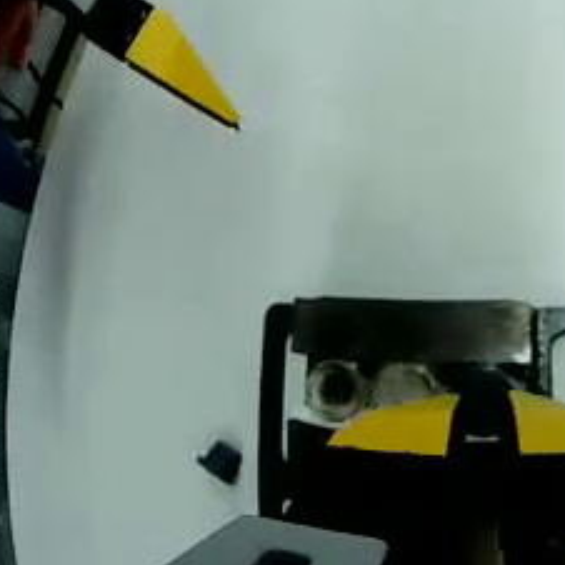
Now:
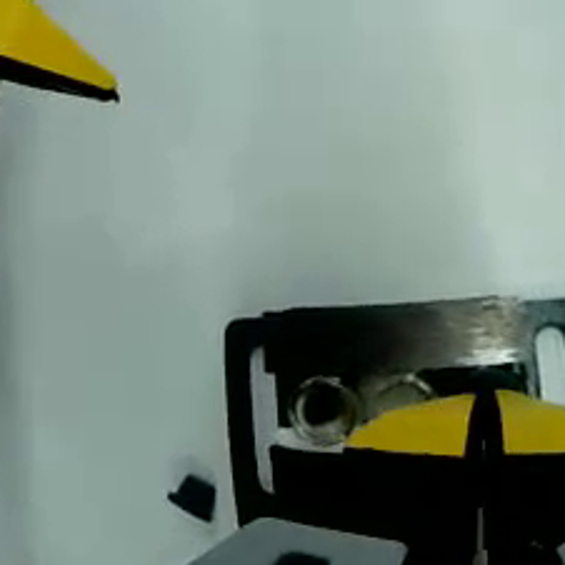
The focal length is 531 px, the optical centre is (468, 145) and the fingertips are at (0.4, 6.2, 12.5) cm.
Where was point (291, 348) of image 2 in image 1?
[317, 334]
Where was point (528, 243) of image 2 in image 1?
[560, 250]
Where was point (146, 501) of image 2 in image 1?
[175, 462]
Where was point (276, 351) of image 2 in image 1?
[304, 335]
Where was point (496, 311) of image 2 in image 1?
[511, 314]
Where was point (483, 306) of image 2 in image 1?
[500, 308]
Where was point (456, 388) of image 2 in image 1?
[460, 385]
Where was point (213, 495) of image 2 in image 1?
[239, 461]
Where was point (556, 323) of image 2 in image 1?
out of view
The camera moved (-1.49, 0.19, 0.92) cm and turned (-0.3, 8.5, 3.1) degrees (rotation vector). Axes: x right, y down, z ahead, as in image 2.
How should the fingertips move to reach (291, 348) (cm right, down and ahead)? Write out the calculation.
Same point in image 1: (317, 334)
Lens distortion: too large to triangulate
Depth by eye ≈ 14.1 cm
Right of the camera ≈ -5.2 cm
Down from the camera ≈ 5.9 cm
From the fingertips = (right, down, depth) - fingertips = (-5.2, 5.9, 14.1) - (0.4, 6.2, 12.5) = (-5.6, -0.3, 1.6) cm
Between the fingers? no
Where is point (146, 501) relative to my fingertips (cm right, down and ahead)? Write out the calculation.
Same point in image 1: (175, 462)
Lens distortion: too large to triangulate
Depth by eye ≈ 14.8 cm
Right of the camera ≈ -13.0 cm
Down from the camera ≈ 14.3 cm
From the fingertips = (right, down, depth) - fingertips = (-13.0, 14.3, 14.8) - (0.4, 6.2, 12.5) = (-13.4, 8.1, 2.3) cm
Between the fingers? no
